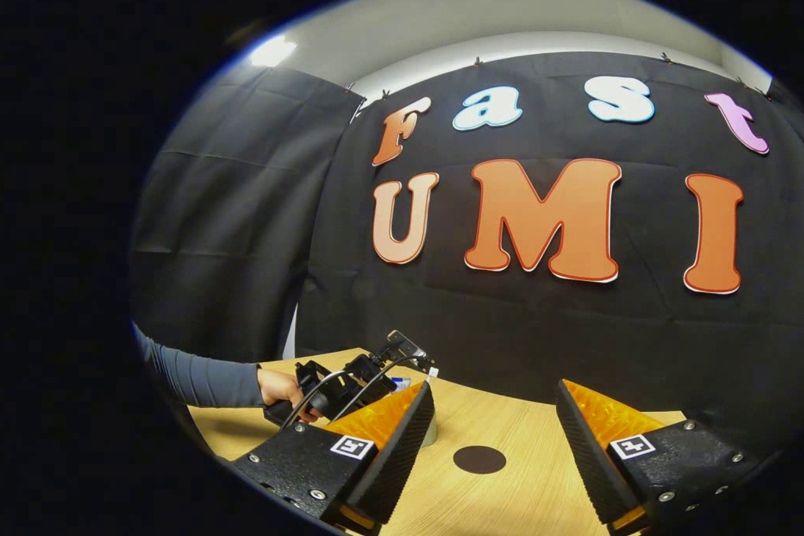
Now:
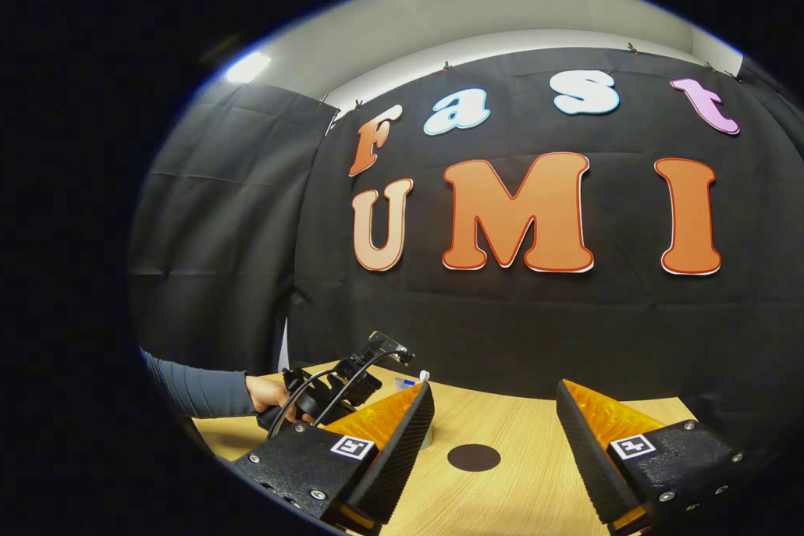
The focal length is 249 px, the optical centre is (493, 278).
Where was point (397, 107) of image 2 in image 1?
[426, 99]
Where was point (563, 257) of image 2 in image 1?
[588, 266]
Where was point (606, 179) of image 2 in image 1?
[637, 189]
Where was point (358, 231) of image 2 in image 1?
[378, 222]
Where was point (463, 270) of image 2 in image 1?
[484, 270]
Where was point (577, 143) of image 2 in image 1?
[609, 150]
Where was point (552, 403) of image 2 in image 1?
[555, 406]
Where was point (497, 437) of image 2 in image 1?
[504, 440]
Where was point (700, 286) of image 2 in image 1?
[718, 305]
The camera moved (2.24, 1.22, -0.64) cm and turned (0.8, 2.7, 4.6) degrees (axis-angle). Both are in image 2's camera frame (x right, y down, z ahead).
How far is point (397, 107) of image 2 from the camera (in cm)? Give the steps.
Match in image 1: (426, 99)
Lens distortion: too large to triangulate
Estimated depth ~ 69.3 cm
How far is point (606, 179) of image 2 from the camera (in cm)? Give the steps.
Match in image 1: (637, 189)
Lens distortion: too large to triangulate
Estimated depth ~ 44.7 cm
